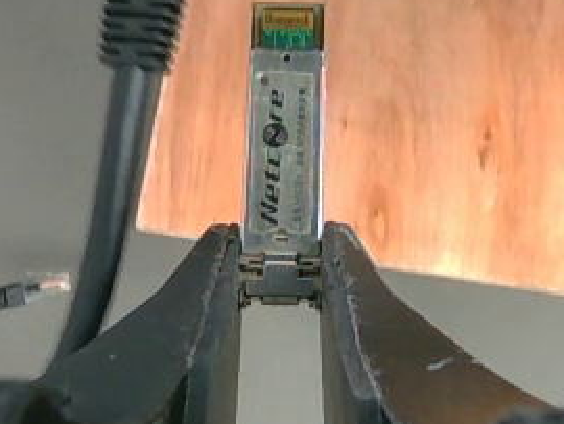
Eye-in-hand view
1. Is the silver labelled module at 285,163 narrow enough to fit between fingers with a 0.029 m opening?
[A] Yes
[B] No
[A]
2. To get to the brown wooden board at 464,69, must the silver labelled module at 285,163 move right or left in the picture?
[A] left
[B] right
[B]
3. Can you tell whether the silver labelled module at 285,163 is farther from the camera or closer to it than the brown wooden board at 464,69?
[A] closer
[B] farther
[A]
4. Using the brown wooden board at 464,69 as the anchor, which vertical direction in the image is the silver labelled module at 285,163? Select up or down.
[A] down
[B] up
[A]
